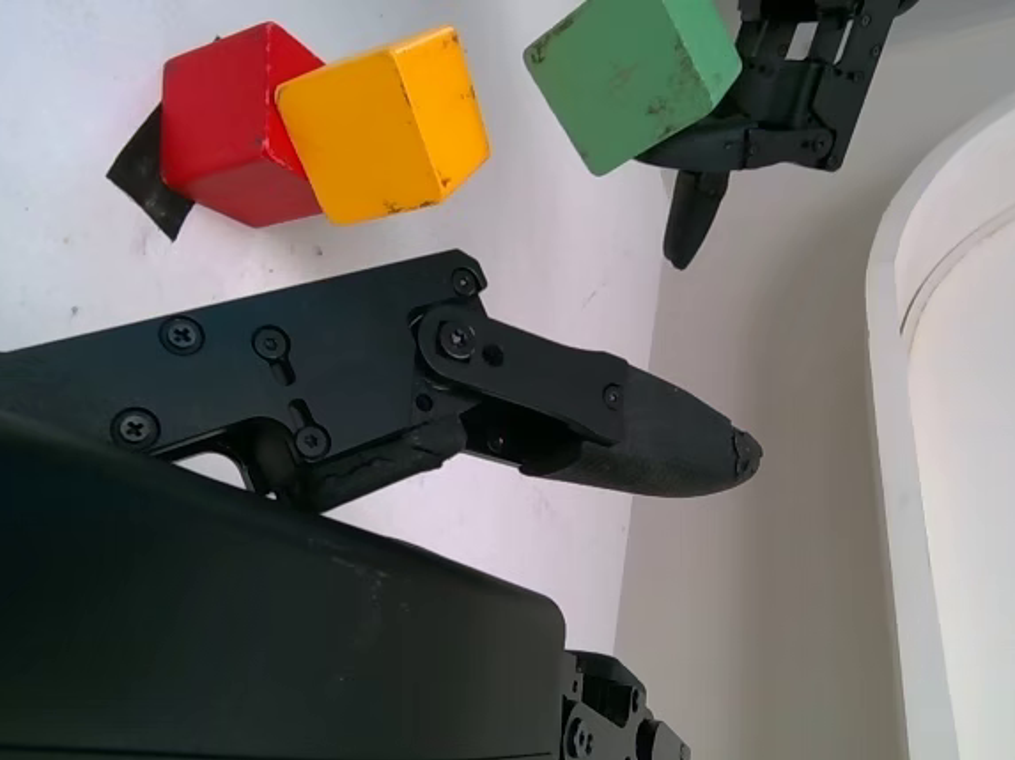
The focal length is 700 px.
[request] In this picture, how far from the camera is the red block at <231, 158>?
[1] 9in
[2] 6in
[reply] 1
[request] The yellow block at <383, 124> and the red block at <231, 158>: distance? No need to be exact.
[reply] 2in
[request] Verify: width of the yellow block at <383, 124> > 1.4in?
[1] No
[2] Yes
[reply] 2
